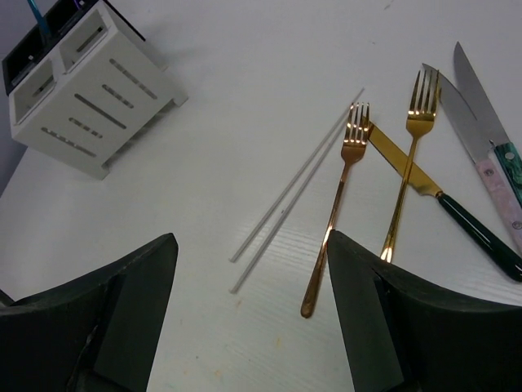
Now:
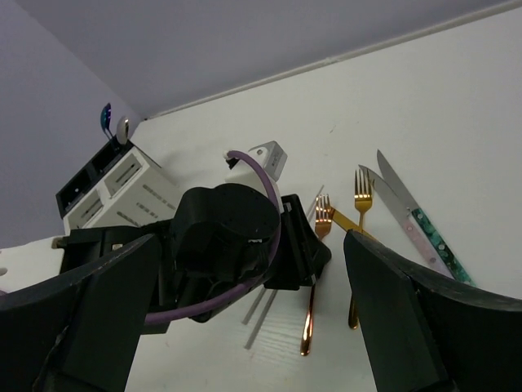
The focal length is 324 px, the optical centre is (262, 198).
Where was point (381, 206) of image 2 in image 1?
[447, 129]
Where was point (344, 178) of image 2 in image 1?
[396, 81]
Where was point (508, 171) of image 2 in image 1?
out of view
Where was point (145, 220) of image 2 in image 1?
[116, 111]
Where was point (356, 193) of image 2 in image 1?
[412, 107]
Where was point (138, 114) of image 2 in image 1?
out of view
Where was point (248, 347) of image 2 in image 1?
[235, 292]
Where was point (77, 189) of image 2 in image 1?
[30, 57]
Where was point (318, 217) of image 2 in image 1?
[348, 136]
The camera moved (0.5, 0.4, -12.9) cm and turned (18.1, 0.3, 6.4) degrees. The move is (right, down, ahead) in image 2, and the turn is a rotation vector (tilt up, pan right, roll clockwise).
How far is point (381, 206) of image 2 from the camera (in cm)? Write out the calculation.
Match in image 1: (447, 129)
Lens distortion: small
Corrected for the turn = (447, 129) rotated by (-18.1, -0.3, -6.4) degrees = (437, 213)
Parallax in x = 437 - 381 = 56 px
Pixels from centre = 437 - 262 = 175 px
Depth = (focal length * move right - pixels from centre * move ahead) / parallax = (324 * 0.5 - 175 * (-12.9)) / 56 = (162 - (-2257.5)) / 56 = 2419.5 / 56 = 43.2 cm
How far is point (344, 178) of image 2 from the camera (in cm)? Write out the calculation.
Match in image 1: (396, 81)
Lens distortion: small
Corrected for the turn = (396, 81) rotated by (-18.1, -0.3, -6.4) degrees = (378, 175)
Parallax in x = 378 - 344 = 34 px
Pixels from centre = 378 - 262 = 116 px
Depth = (focal length * move right - pixels from centre * move ahead) / parallax = (324 * 0.5 - 116 * (-12.9)) / 34 = (162 - (-1496.4)) / 34 = 1658.4 / 34 = 48.8 cm
